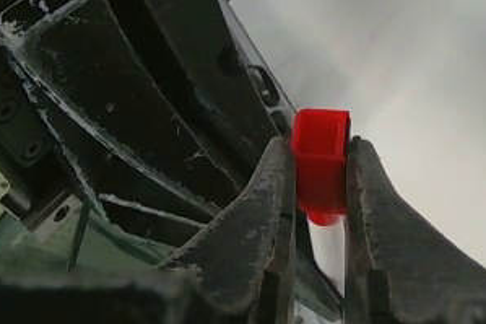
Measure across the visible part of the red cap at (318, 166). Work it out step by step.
True size ≈ 2.6 cm
Edges: (315, 223), (322, 110)
Size in the image = √((322 - 315)² + (223 - 110)²) = 113 px
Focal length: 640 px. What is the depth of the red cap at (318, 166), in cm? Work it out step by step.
Depth = focal length · true size / size in the image = 640 · 2.6 / 113 = 14.7 cm
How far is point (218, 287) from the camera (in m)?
0.071
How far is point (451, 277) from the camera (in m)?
0.074
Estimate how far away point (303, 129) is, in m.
0.138
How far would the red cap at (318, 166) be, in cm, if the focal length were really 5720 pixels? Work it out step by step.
Depth = focal length · true size / size in the image = 5720 · 2.6 / 113 = 131.6 cm
